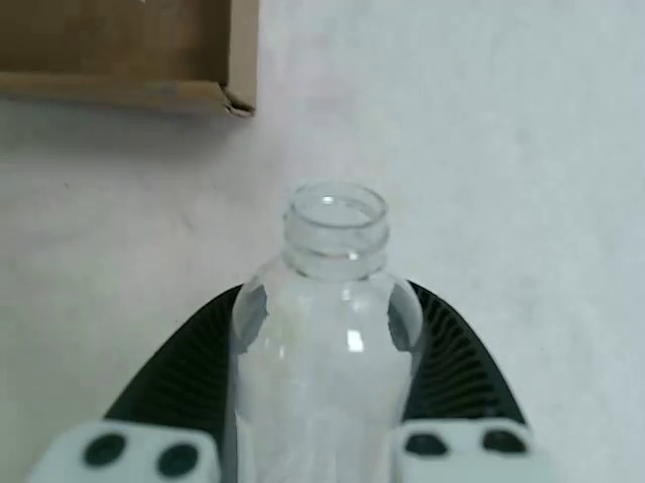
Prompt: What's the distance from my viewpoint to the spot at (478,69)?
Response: about 18.8 centimetres

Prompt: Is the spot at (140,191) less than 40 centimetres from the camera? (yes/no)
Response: yes

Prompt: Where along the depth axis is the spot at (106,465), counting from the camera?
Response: about 7.0 centimetres

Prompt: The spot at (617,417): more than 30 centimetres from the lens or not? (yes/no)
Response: no

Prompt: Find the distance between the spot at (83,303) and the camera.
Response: about 20.4 centimetres

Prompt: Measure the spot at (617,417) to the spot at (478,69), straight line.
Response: about 16.7 centimetres

